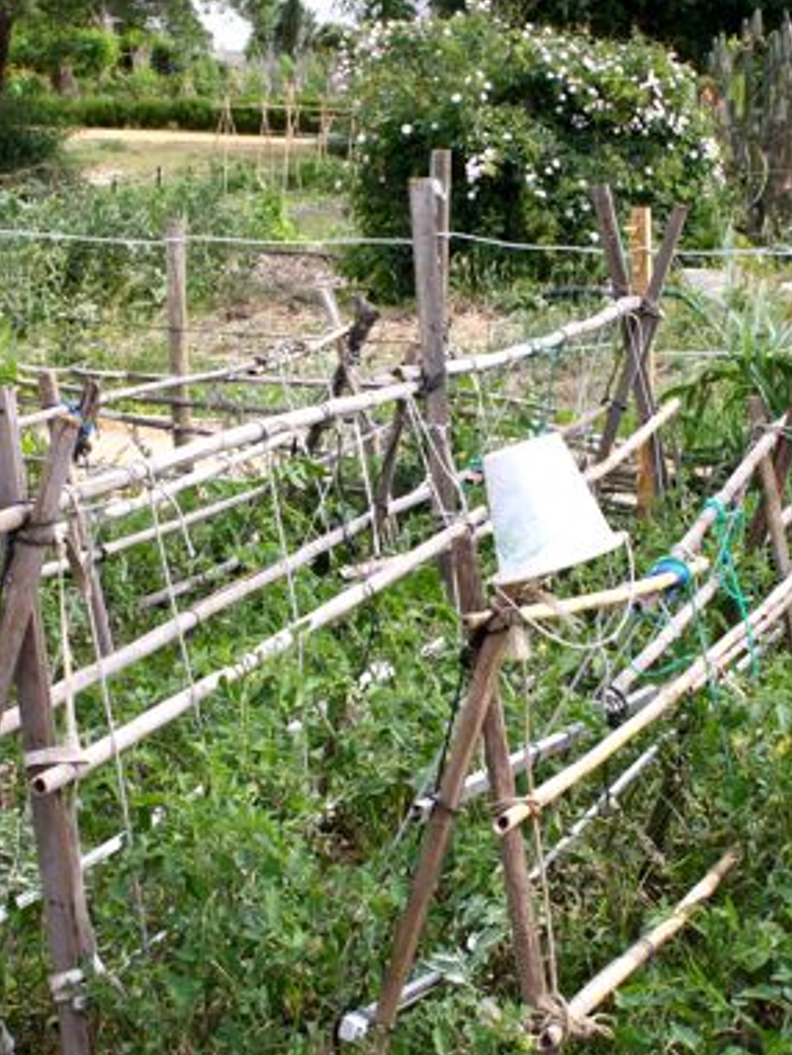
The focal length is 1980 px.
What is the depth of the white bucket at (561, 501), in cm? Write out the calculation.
Endpoints: (492, 580), (625, 536)
Real size: about 17.6 cm
Apparent size = sqrt((625 - 492)^2 + (580 - 536)^2) = 140 px
Distance = focal length * real size / apparent size = 1980 * 17.6 / 140 = 248.9 cm
